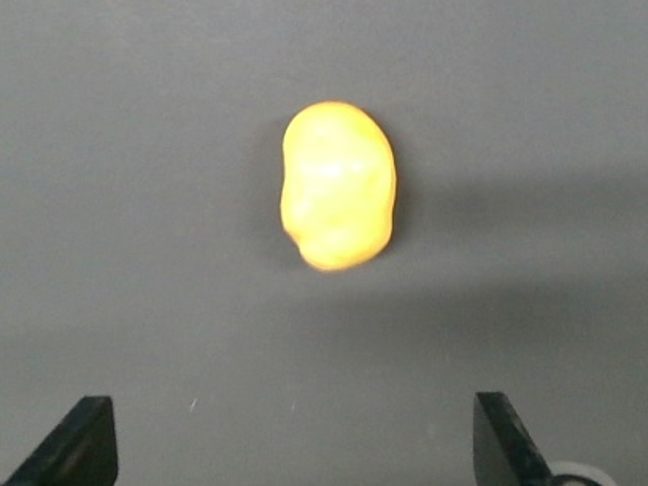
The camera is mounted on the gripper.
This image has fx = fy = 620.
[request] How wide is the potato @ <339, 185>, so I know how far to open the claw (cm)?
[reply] 6.3
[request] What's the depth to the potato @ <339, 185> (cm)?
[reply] 33.1
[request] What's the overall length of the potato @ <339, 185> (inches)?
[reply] 3.7
